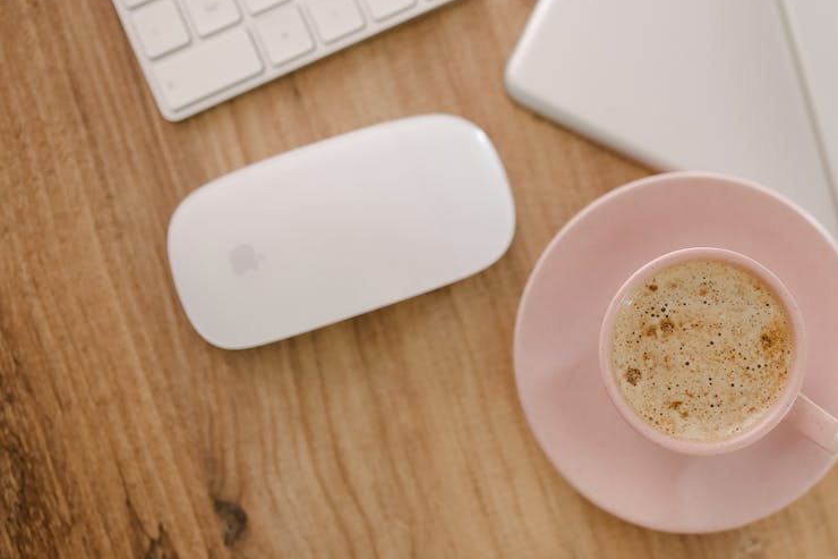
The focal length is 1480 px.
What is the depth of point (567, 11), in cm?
50.6
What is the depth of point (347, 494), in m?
0.508
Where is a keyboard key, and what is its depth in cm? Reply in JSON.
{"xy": [207, 68], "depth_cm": 50.0}
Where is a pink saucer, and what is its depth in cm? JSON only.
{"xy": [575, 339], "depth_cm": 49.0}
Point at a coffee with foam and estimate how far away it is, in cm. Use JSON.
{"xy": [702, 350], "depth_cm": 46.9}
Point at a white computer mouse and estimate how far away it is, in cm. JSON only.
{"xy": [338, 230], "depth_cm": 48.3}
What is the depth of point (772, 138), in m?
0.503
